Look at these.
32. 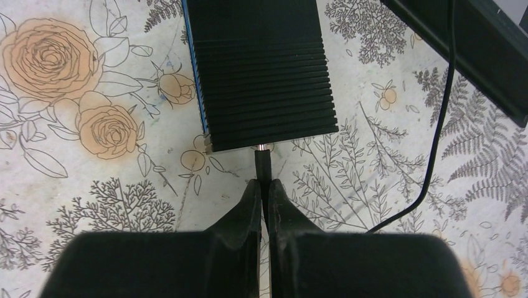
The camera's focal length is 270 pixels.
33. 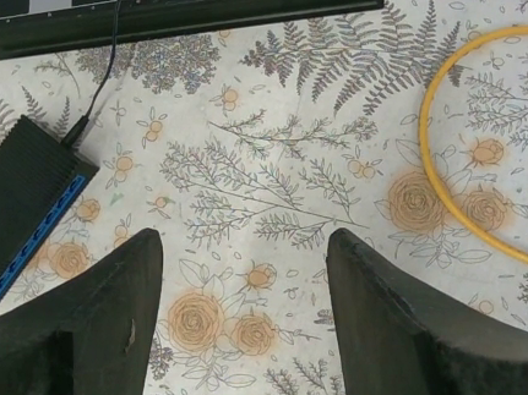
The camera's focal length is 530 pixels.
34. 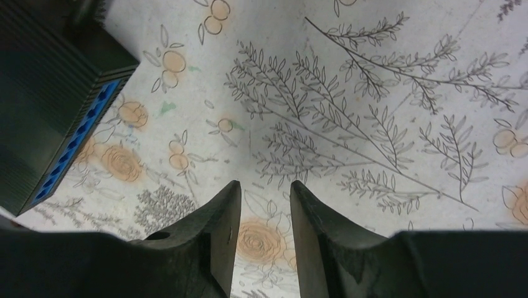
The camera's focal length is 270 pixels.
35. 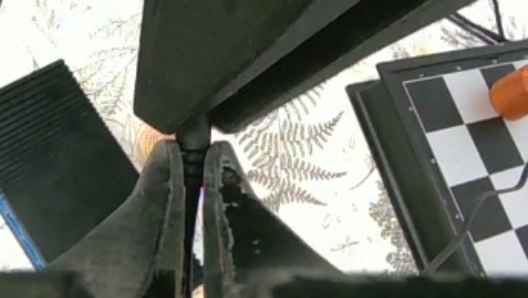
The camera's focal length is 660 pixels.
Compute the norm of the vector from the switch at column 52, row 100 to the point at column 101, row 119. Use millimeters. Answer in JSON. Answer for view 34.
{"result_mm": 33}

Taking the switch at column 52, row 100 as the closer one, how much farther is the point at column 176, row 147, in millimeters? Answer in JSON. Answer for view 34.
{"result_mm": 32}

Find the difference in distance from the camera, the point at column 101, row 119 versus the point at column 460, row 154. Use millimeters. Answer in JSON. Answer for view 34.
{"result_mm": 30}

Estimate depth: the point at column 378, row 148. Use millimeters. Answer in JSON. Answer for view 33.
{"result_mm": 368}

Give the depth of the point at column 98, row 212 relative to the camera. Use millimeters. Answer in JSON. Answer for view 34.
{"result_mm": 205}

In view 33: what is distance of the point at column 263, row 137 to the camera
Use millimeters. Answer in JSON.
{"result_mm": 383}

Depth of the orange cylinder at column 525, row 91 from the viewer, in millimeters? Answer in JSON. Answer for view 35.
{"result_mm": 442}

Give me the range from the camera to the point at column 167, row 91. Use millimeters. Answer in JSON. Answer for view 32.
{"result_mm": 140}

